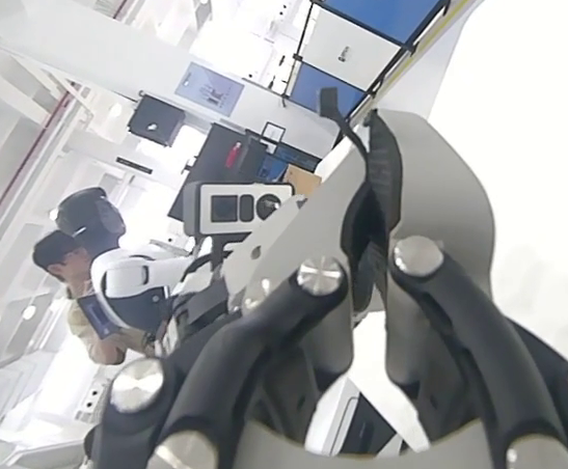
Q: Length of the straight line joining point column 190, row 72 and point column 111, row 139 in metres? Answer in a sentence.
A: The actual distance between point column 190, row 72 and point column 111, row 139 is close to 1.65 m.
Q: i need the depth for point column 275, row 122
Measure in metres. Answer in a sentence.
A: The distance from the camera to point column 275, row 122 comes out to 4.37 m.
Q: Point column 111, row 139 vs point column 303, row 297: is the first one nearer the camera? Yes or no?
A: No
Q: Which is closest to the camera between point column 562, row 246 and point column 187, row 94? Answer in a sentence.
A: Between point column 562, row 246 and point column 187, row 94, the one closer to the camera is point column 562, row 246.
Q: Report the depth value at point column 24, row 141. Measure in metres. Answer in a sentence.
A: Point column 24, row 141 lies at roughly 5.49 m from the camera.
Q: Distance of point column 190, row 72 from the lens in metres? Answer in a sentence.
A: Seen from the camera, point column 190, row 72 lies at a depth of 4.23 m.
